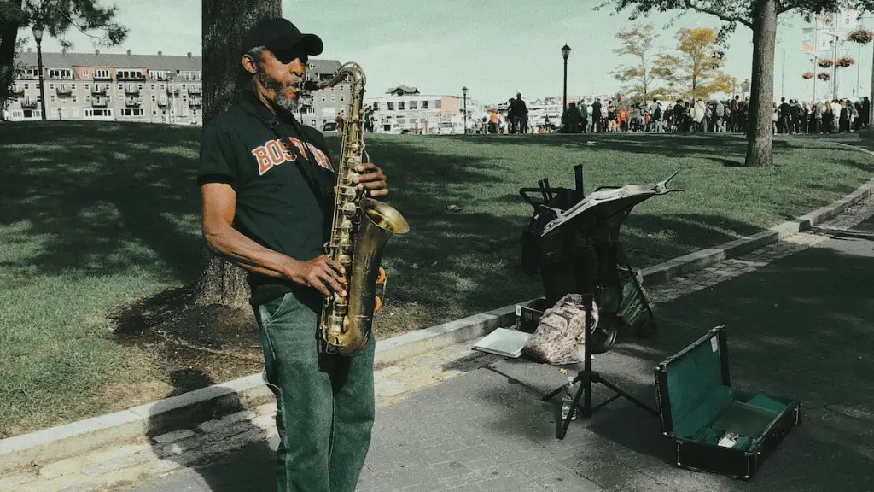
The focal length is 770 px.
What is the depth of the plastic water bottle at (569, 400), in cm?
495.7
